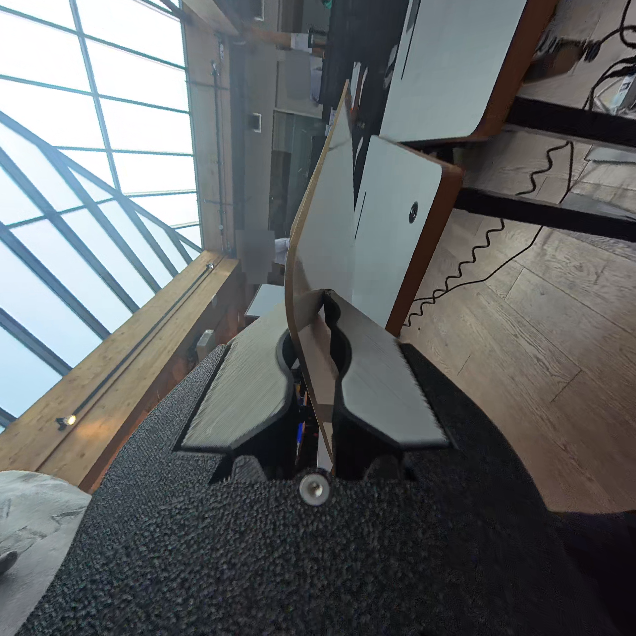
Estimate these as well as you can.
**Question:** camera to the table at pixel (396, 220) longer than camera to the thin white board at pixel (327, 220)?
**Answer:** Yes

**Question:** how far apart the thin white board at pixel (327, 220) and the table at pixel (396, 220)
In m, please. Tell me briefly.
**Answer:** 0.45m or so.

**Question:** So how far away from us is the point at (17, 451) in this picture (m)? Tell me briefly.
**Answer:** 2.83m or so.

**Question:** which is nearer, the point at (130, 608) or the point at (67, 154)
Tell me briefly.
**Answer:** The point at (130, 608), it seems.

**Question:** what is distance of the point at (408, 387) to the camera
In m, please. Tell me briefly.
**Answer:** That's 0.08m.

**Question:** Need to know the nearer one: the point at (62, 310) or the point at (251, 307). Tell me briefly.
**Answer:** Looks like the point at (251, 307).

